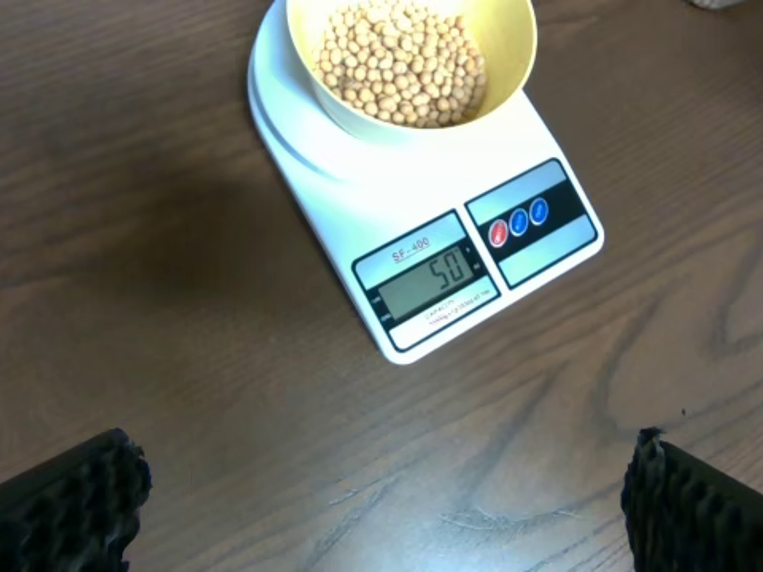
Robot, how far up or down in your own frame do you need to shift to line up with the bowl at (x=517, y=64)? A rough figure will do. Spell it out. -> up: six centimetres
How far is the beans at (x=401, y=59) from the fingertips, broken down into sideways, up-down and forward-back? A rough figure will do. Spell it out. -> right: zero centimetres, up: six centimetres, forward: twenty-two centimetres
How far sideways must you move the gripper to be aligned with the bowl at (x=517, y=64)? A rough figure will do. Spell it out. -> right: six centimetres
